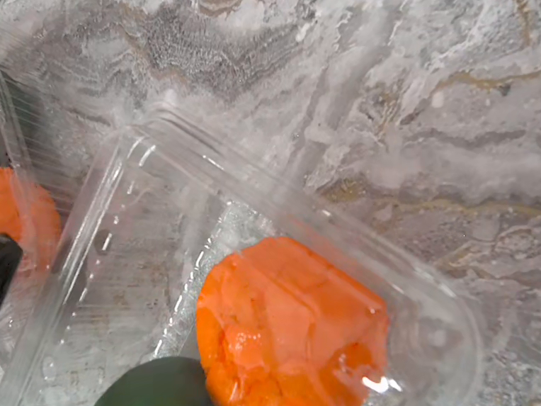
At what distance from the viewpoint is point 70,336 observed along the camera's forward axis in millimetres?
250

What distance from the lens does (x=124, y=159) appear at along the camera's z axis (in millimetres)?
246

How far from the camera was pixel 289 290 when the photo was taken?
0.471 feet

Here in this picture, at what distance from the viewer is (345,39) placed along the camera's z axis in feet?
0.66

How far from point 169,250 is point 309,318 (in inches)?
4.24

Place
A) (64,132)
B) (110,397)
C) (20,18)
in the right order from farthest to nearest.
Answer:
(20,18) → (64,132) → (110,397)

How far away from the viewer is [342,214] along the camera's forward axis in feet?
0.63

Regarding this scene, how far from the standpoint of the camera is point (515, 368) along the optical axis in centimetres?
15.9

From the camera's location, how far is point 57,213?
25.9cm

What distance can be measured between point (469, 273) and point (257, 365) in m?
0.08

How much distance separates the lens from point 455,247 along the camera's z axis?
17.2cm

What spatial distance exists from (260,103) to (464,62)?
81mm

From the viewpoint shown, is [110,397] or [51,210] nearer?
[110,397]

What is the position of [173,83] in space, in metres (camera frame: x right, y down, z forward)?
(-0.048, -0.053, 0.237)

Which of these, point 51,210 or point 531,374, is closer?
point 531,374

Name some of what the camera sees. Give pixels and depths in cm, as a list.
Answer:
- lumpy orange fruit [294, 338]: 13.7 cm

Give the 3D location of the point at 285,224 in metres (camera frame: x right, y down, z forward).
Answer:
(0.006, 0.009, 0.202)

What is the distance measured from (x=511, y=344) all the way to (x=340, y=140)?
0.09 meters
